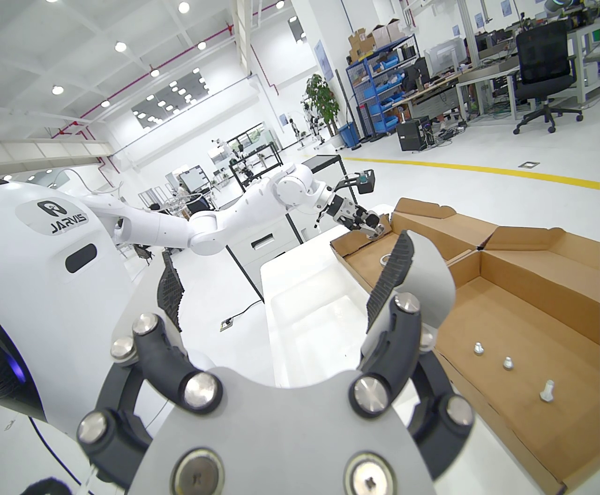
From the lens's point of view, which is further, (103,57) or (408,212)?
(103,57)

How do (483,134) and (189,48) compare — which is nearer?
(483,134)

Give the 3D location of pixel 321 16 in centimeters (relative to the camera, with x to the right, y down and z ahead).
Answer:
(63.5, -432.3, 411.2)

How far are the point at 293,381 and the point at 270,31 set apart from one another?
7.836 m

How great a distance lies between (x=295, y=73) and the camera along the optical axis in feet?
19.840

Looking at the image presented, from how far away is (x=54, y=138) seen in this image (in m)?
5.162

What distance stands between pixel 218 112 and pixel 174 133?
1.328 meters

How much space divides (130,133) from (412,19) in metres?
7.421

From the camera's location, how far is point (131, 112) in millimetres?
5935

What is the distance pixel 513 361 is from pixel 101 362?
1.999ft

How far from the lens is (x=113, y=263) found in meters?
0.381

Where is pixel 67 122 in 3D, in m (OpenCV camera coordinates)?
(-5.611, -2.993, 5.408)

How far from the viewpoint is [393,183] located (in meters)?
2.845

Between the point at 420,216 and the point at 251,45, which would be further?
the point at 251,45

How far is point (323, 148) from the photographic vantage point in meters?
5.649

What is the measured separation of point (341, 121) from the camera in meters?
5.140

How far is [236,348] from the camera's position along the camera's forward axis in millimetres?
1703

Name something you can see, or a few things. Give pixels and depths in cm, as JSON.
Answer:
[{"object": "bolts", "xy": [507, 362], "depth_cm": 30.8}]
